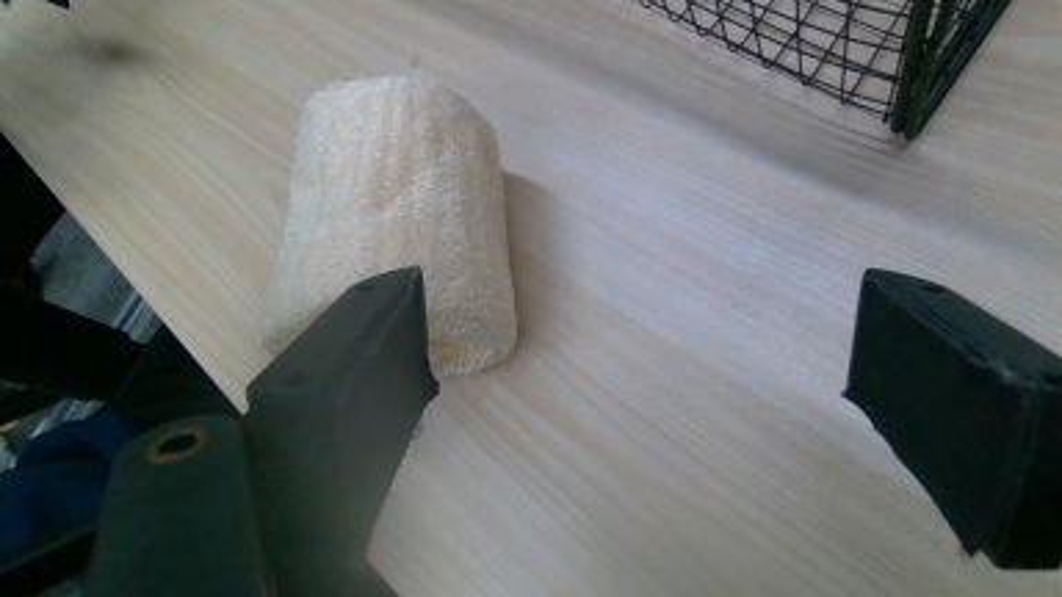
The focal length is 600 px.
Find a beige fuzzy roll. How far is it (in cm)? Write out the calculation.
Pixel: (396, 186)
Edges: (287, 204), (503, 237)
Size in the image = √((503 - 287)² + (237 - 204)²) = 219 px
Actual size ≈ 6.0 cm
Depth = focal length · actual size / size in the image = 600 · 6.0 / 219 = 16.4 cm
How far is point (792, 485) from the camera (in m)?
0.15
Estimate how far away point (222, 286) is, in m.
0.25
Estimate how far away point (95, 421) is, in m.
0.33
